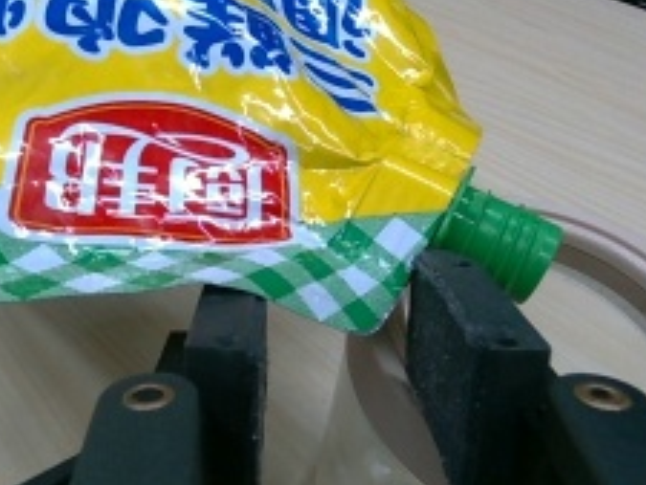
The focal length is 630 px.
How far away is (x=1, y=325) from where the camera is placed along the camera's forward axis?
0.23 metres

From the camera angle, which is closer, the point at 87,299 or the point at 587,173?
the point at 87,299

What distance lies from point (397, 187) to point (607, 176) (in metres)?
0.28

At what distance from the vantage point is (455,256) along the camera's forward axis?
0.10m

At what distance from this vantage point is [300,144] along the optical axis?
9.6cm

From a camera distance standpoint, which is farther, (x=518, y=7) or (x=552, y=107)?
(x=518, y=7)

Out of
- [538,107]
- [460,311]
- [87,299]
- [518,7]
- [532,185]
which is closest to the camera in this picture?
[460,311]

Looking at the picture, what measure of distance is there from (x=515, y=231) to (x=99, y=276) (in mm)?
66

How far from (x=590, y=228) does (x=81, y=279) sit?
0.12m

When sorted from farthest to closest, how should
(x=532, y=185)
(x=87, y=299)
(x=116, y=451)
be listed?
(x=532, y=185), (x=87, y=299), (x=116, y=451)

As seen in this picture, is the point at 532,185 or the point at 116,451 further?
the point at 532,185

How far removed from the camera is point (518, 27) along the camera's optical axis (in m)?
0.48

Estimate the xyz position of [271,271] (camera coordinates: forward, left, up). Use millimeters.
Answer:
(91, 8, -4)

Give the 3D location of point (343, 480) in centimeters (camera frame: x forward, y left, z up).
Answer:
(15.1, -0.5, -5.8)

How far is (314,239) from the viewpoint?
0.09 meters

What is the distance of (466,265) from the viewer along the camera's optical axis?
0.10 metres

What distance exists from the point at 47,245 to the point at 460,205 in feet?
0.21

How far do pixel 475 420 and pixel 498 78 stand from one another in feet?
1.23

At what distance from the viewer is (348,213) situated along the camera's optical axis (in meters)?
0.10

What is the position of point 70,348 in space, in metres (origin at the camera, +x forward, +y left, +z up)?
(0.224, 0.093, -0.039)

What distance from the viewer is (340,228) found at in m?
0.10

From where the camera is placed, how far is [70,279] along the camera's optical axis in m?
0.09

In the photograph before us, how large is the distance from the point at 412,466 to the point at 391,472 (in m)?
0.02
